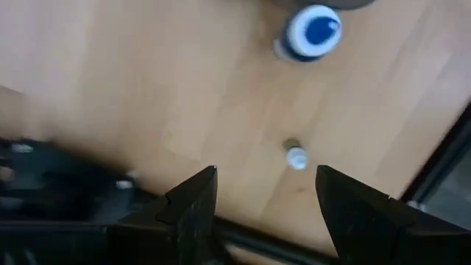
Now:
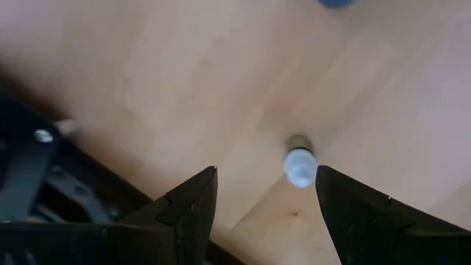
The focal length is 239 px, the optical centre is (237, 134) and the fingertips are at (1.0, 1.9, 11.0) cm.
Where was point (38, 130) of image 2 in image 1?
[118, 181]
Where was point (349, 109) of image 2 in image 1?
[317, 116]
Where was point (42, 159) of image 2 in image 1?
[123, 200]
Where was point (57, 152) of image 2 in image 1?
[134, 194]
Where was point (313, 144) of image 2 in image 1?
[301, 142]
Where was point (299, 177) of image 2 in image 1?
[298, 163]
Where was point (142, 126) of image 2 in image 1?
[186, 160]
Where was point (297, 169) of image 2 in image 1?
[295, 159]
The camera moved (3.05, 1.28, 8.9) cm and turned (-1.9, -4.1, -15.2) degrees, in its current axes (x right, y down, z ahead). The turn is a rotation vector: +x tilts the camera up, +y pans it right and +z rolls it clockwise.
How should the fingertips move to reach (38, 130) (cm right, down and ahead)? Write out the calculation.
Same point in image 1: (118, 181)
Lens distortion: small
Without the rotation = (118, 181) rotated by (1.9, 4.1, 15.2) degrees = (132, 142)
Parallax in x = 132 - 38 = 94 px
Pixels from centre = 132 - 237 = -105 px
Depth = (focal length * move right - pixels from centre * move ahead) / parallax = (239 * 3.05 - (-105) * 8.9) / 94 = (728.95 - (-934.5)) / 94 = 1663.45 / 94 = 17.7 cm
Right of the camera ≈ -14.9 cm
Down from the camera ≈ -0.3 cm
Offset = (right, down, depth) - fingertips = (-14.9, -0.3, 17.7) - (1.0, 1.9, 11.0) = (-15.9, -2.2, 6.7) cm
If I closed now, would that point be between the fingertips? no
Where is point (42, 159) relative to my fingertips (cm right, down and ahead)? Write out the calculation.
Same point in image 1: (123, 200)
Lens distortion: small
Without the rotation = (123, 200) rotated by (1.9, 4.1, 15.2) degrees = (132, 161)
Parallax in x = 132 - 42 = 90 px
Pixels from centre = 132 - 237 = -105 px
Depth = (focal length * move right - pixels from centre * move ahead) / parallax = (239 * 3.05 - (-105) * 8.9) / 90 = (728.95 - (-934.5)) / 90 = 1663.45 / 90 = 18.5 cm
Right of the camera ≈ -15.4 cm
Down from the camera ≈ 1.9 cm
Offset = (right, down, depth) - fingertips = (-15.4, 1.9, 18.5) - (1.0, 1.9, 11.0) = (-16.4, 0.0, 7.5) cm
If I closed now, would that point be between the fingertips? no
